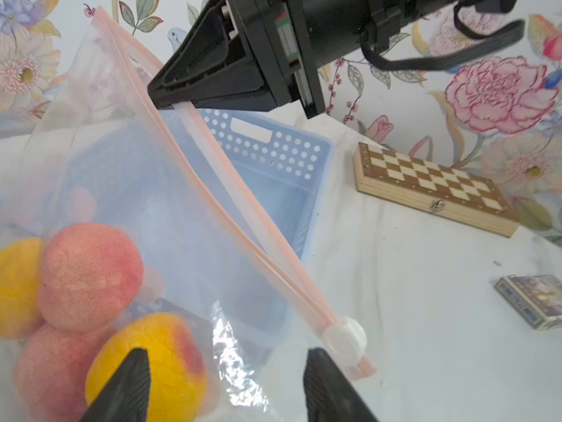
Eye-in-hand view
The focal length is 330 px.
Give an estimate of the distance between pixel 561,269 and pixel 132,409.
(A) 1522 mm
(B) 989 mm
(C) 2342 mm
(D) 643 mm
(D)
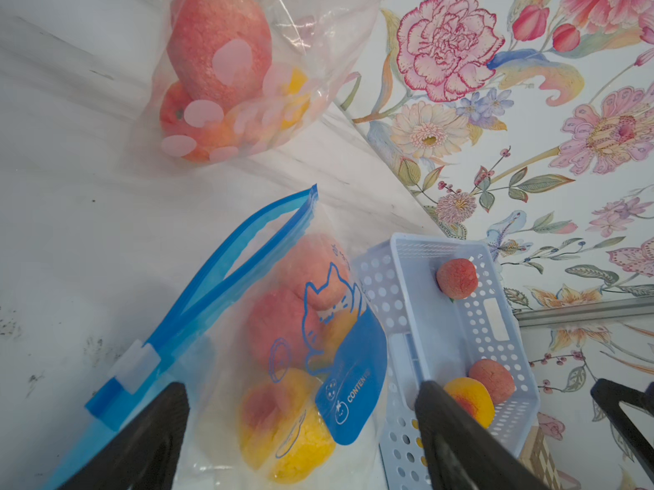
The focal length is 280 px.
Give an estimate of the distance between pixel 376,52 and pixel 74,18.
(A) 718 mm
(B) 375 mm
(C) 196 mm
(B)
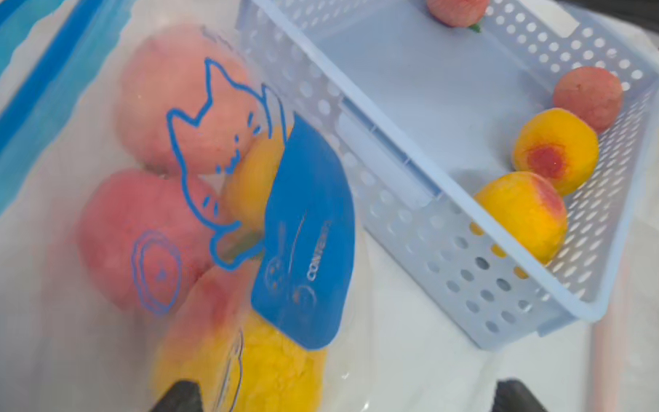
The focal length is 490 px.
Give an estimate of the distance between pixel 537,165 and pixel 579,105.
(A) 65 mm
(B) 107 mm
(B)
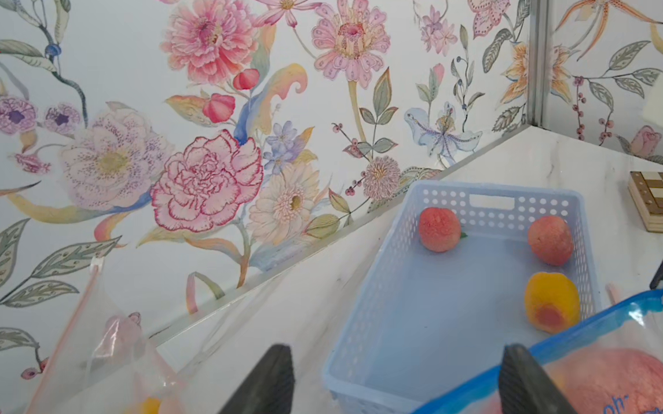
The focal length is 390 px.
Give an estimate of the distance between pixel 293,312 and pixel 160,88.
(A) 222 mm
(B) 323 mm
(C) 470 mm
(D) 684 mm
(B)
